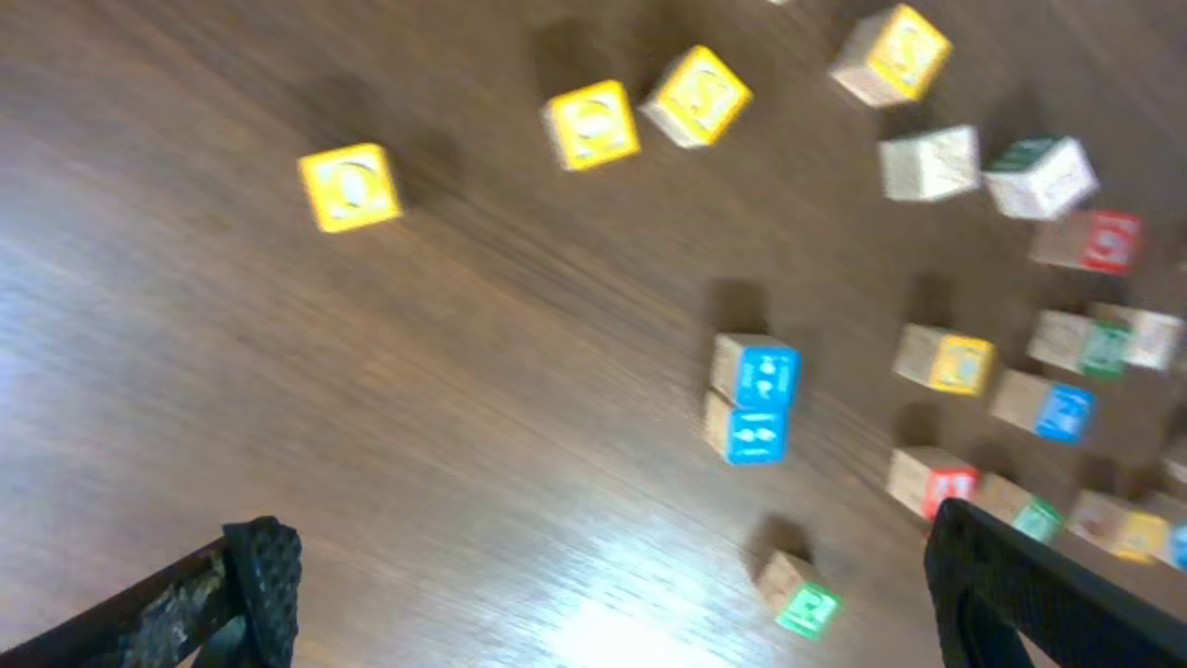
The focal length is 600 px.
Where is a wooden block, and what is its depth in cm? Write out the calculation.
Location: (587, 114)
Endpoints: (554, 139), (631, 113)
Apparent size = √((631 − 554)² + (139 − 113)²) = 81 px
Real size ≈ 3.5 cm
Distance = focal length × real size ÷ apparent size = 600 × 3.5 ÷ 81 = 25.9 cm
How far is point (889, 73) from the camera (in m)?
0.276
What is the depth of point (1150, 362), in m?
0.346
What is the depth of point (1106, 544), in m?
0.386
